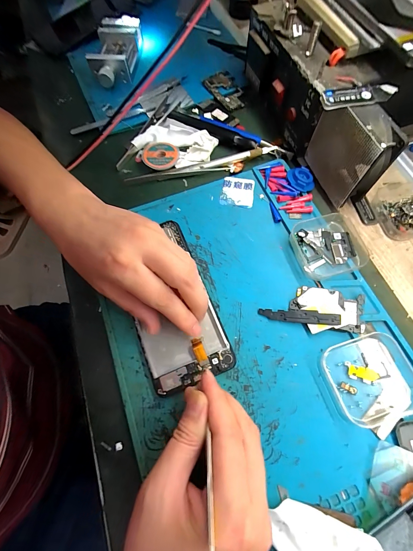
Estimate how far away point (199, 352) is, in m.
0.233
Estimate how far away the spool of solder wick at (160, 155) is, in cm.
32.7
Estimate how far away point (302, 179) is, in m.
0.298
